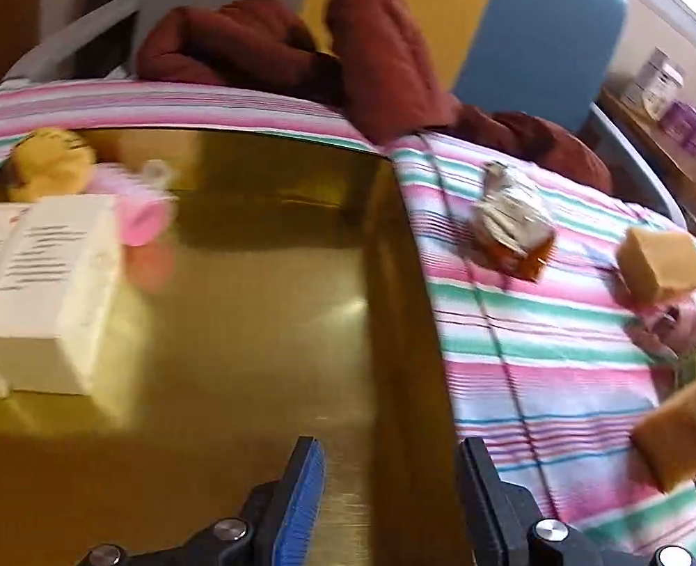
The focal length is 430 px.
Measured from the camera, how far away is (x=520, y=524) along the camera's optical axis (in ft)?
0.235

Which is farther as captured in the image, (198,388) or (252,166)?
(252,166)

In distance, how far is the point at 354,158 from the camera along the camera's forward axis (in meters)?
0.283

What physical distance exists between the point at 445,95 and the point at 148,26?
724mm

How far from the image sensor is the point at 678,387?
27.7 cm

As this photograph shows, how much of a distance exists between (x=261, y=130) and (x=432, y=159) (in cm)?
16.4

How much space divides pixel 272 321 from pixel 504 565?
188 millimetres

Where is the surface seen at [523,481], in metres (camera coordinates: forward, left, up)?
(0.197, -0.093, -0.105)

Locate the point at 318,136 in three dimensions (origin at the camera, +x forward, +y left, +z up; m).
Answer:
(0.382, 0.029, 0.136)

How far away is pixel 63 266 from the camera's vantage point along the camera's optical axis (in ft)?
0.538

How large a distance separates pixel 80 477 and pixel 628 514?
30.6 centimetres

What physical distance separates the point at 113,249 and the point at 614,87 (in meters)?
1.473

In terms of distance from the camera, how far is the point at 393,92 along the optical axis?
392 mm

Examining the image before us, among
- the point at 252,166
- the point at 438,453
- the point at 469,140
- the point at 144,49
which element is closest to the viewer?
the point at 438,453

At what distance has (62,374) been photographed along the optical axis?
160mm

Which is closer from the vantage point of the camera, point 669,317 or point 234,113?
point 669,317

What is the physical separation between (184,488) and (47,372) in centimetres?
8.3

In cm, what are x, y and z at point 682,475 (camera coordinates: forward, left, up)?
(19.7, -22.1, -12.3)

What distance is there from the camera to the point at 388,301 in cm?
25.0

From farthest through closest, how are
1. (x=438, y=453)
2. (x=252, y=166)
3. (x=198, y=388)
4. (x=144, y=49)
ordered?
(x=144, y=49) > (x=252, y=166) > (x=198, y=388) > (x=438, y=453)

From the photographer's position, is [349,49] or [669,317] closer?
[669,317]

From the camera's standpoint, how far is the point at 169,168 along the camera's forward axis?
27.1cm

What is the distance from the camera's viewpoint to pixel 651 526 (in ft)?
0.625
